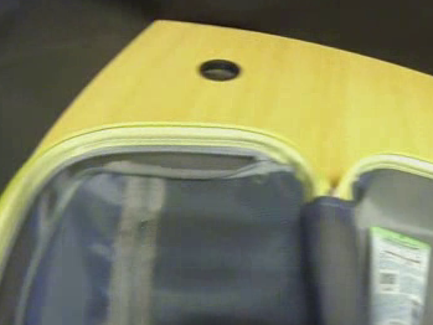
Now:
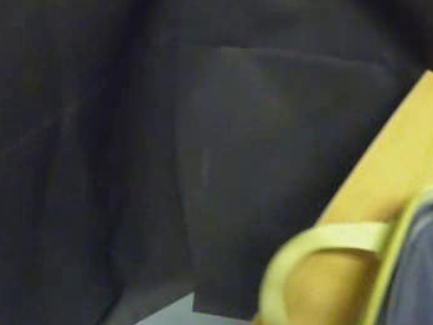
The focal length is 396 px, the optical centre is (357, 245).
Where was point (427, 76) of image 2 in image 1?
[153, 26]
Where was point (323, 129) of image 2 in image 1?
hidden
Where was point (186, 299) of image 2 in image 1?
hidden
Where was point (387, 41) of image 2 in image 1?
[111, 8]
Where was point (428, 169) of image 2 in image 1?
[119, 123]
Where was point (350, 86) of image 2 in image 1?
[81, 63]
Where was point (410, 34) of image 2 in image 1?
out of view
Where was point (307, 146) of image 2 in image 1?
hidden
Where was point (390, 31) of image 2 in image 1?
out of view
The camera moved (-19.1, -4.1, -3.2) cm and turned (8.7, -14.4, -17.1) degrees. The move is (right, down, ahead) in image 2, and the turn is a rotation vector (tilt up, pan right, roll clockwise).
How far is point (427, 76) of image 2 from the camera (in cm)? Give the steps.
Same point in image 1: (153, 26)
Lens distortion: too large to triangulate
Estimated depth ≈ 60.2 cm
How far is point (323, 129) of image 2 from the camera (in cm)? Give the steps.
Same point in image 1: hidden, so can't triangulate
Estimated depth ≈ 67.7 cm
